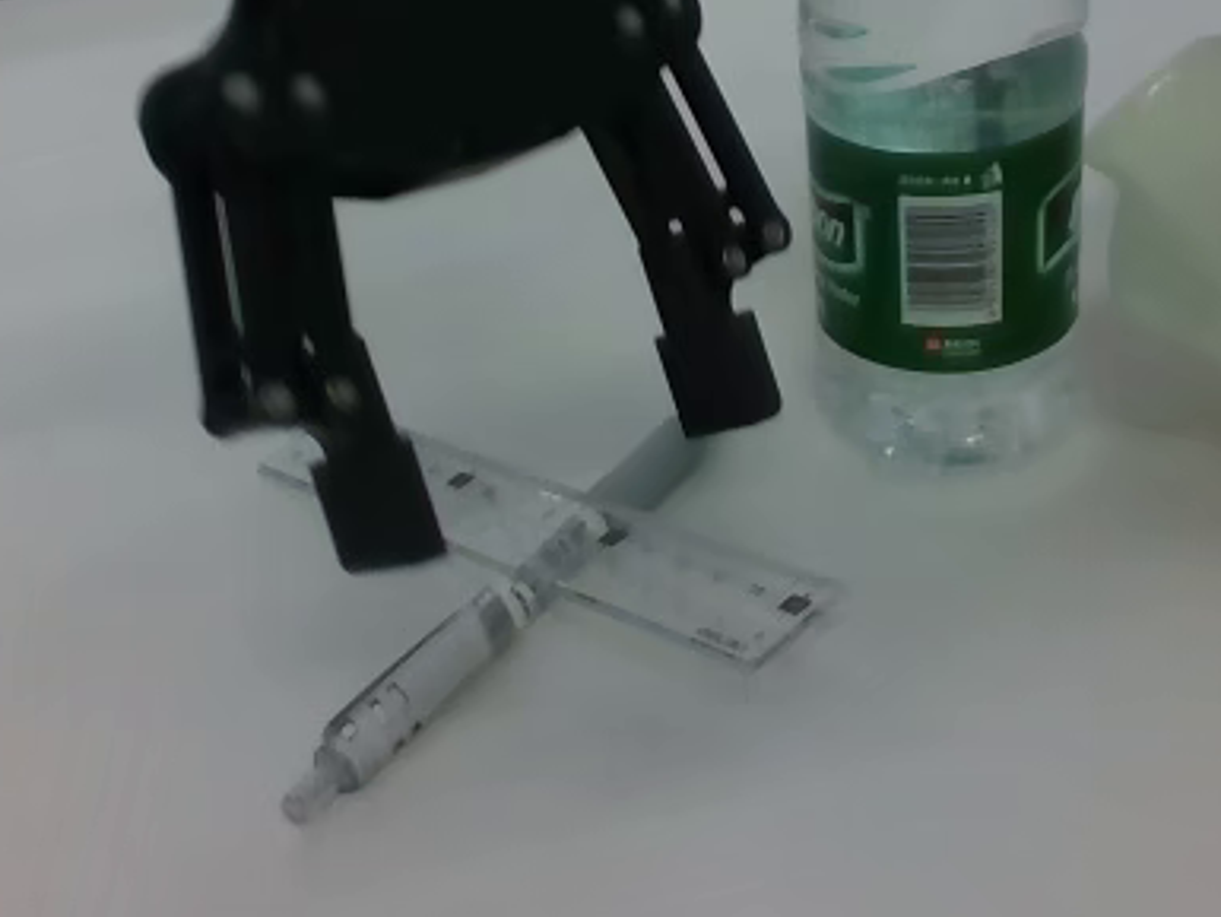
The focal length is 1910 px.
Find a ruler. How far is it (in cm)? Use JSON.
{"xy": [661, 585], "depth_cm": 40.5}
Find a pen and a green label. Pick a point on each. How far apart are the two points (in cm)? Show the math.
Pen: pixel (470, 645), depth ≈ 38.4 cm
Green label: pixel (949, 255), depth ≈ 39.9 cm
Gap in the image plane ≈ 12.5 cm
Depth gap = 39.9 − 38.4 = 1.5 cm
Straight-line distance = √(gap in the image plane² + depth gap²) = √(12.5² + 1.5²) = 12.6 cm
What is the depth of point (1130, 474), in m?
0.424
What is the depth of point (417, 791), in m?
0.359
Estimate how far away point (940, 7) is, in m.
0.380
